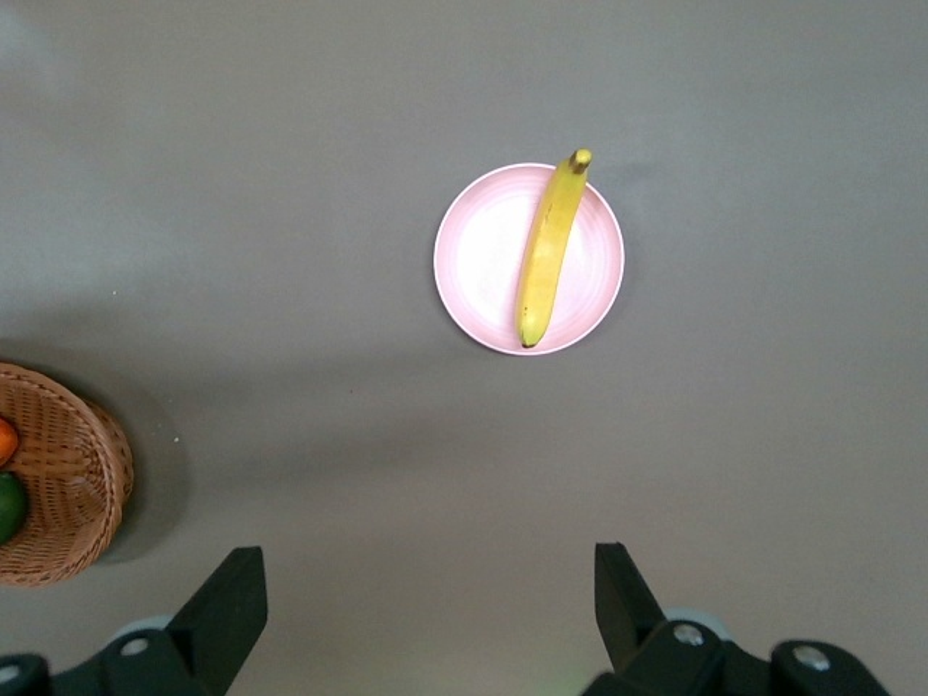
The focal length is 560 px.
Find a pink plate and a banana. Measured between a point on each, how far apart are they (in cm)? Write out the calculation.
Pink plate: at (485, 228), depth: about 58.9 cm
Banana: at (556, 213), depth: about 54.7 cm
Difference across the image: about 6.8 cm
Depth difference = 58.9 - 54.7 = 4.2 cm
Distance = sqrt(difference across the image^2 + depth difference^2) = sqrt(6.8^2 + 4.2^2) = 8.0 cm
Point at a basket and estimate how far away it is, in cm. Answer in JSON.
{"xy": [73, 460], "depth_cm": 63.7}
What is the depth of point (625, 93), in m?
0.574
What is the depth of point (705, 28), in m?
0.563
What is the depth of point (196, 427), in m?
0.640
